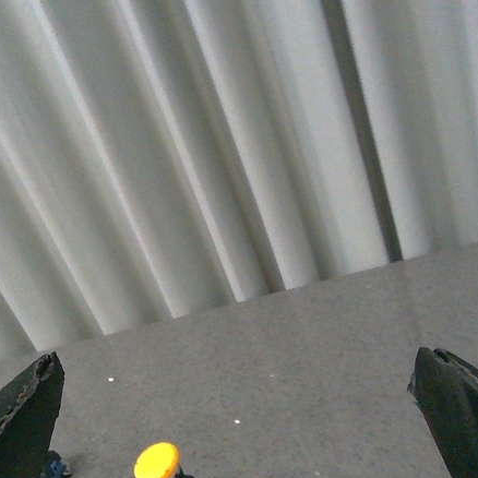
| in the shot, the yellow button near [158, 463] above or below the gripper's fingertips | below |
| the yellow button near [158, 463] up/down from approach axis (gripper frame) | down: 8.7 inches |
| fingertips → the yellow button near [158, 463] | 10.2 inches |
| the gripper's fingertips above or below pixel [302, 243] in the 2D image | below |
